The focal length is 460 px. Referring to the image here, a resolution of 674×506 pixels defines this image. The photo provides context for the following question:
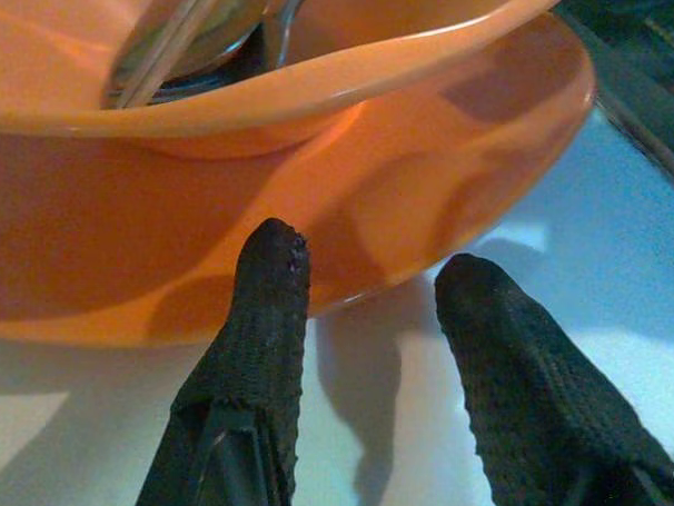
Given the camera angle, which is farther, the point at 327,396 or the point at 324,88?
the point at 327,396

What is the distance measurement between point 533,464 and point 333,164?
0.348ft

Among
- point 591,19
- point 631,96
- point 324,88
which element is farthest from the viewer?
point 591,19

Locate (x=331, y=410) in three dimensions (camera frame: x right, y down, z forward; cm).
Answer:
(-0.1, 3.7, 10.5)

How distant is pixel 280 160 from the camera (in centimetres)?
14.7

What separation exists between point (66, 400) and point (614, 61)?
0.730 ft

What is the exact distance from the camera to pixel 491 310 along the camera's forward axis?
0.247 feet

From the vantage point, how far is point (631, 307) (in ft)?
0.409

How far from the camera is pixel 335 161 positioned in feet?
0.480

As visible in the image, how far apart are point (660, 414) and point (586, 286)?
35mm

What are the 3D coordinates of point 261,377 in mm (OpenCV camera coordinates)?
(-10, 17, 62)

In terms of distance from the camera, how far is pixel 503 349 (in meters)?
0.070

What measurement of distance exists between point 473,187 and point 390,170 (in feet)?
0.083

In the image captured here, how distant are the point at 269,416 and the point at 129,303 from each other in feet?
0.207

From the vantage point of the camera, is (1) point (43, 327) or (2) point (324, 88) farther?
(1) point (43, 327)

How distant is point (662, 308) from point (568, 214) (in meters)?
0.036

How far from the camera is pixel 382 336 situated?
0.369 ft

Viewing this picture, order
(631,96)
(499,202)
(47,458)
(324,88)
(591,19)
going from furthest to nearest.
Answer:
(591,19) → (631,96) → (499,202) → (47,458) → (324,88)

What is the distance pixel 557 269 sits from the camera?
12.9cm

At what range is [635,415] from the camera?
0.199 ft

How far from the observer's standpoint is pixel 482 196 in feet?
0.420

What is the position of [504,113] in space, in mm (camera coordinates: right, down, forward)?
(55, -45, 147)
